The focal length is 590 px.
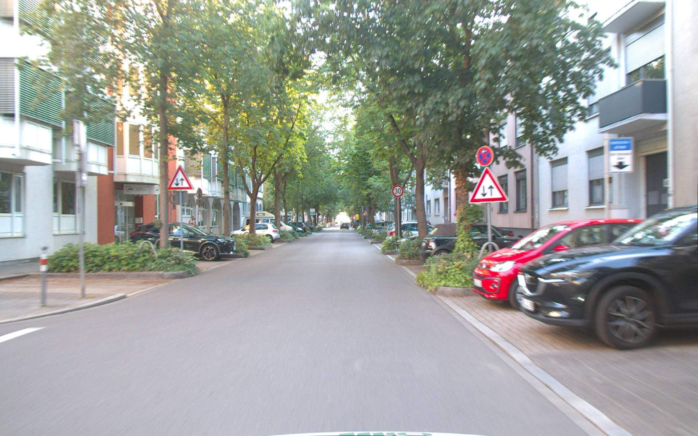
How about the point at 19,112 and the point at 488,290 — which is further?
the point at 19,112

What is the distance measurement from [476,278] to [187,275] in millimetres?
9550

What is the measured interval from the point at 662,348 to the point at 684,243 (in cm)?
120

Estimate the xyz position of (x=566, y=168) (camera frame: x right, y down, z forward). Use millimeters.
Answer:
(8309, -1730, 22987)

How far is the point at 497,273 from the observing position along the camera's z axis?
10.1m

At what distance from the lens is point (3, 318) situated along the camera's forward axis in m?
9.55

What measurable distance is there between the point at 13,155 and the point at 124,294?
8.85 meters

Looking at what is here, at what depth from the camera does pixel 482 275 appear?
34.8 ft

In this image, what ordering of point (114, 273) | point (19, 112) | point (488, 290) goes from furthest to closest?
point (19, 112), point (114, 273), point (488, 290)

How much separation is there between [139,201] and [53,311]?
79.9ft

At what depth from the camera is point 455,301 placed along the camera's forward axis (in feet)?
36.7

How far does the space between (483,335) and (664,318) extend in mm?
2182

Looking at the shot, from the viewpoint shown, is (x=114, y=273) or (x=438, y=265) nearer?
(x=438, y=265)

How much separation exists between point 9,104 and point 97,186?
9.00m

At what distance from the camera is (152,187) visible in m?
31.2

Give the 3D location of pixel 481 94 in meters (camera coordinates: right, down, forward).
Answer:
(2.59, -2.33, 11.99)

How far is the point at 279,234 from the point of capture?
46.4m

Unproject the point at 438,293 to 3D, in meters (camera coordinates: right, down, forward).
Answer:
(1.80, 1.59, 12.52)

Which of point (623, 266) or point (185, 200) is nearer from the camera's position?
point (623, 266)

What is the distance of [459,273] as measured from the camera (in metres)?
12.4

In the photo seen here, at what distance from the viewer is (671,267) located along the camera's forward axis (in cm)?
679

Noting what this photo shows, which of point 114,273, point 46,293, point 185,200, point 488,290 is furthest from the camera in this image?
point 185,200

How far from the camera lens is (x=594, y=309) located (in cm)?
680
